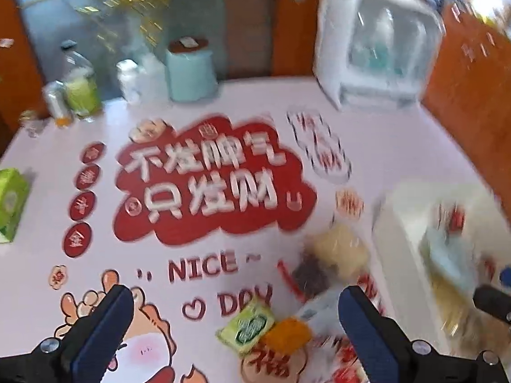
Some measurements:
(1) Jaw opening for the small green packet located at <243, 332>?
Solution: 3.9 centimetres
